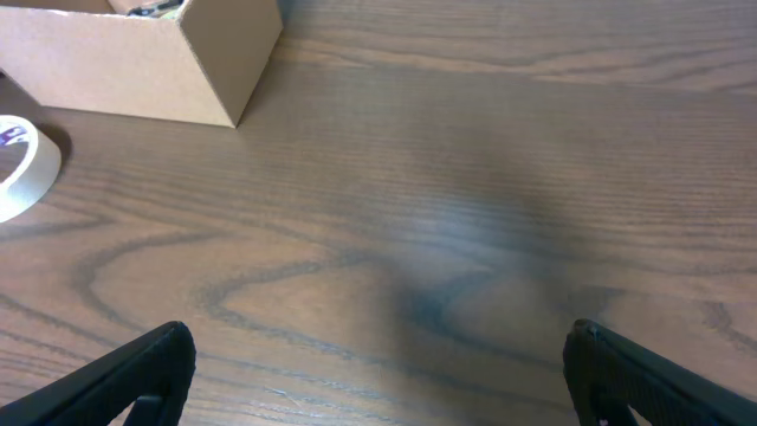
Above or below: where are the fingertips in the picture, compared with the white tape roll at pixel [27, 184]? Below
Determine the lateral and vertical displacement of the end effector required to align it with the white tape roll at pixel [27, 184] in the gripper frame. Left by 26.2 cm, then down by 2.9 cm
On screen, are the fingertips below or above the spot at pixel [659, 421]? Above
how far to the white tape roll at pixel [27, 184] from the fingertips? Approximately 32.7 cm
